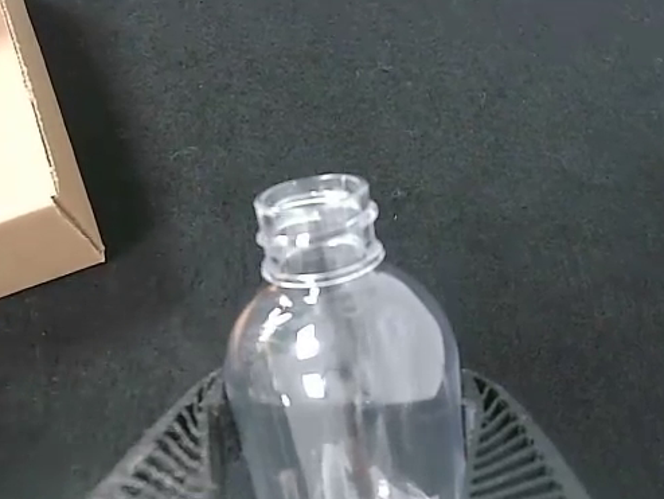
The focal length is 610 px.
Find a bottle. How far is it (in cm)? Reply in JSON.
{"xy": [342, 367], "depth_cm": 12.0}
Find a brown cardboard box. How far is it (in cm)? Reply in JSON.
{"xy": [14, 223], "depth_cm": 20.3}
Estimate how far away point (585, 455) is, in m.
0.229
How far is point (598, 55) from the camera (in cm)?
28.1
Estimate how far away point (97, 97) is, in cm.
27.4
